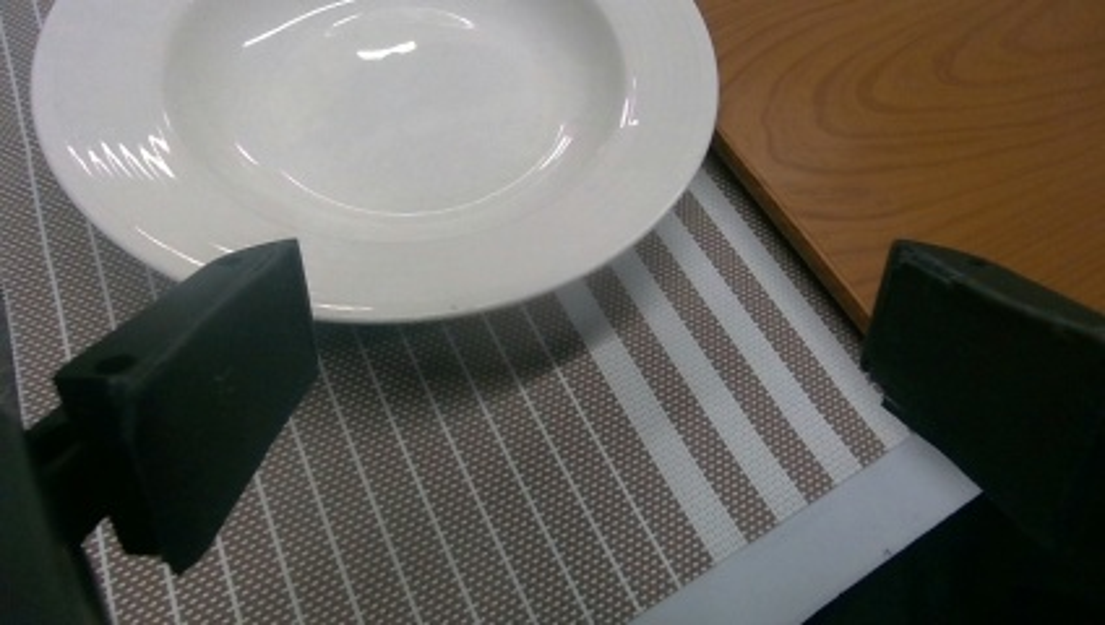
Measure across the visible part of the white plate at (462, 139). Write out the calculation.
Real size ≈ 18.4 cm
Opposite edges: (50, 161), (699, 161)
Size in pixels = 699 - 50 = 649 px
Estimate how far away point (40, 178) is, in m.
0.184
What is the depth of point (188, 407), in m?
0.062
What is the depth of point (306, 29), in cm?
22.0
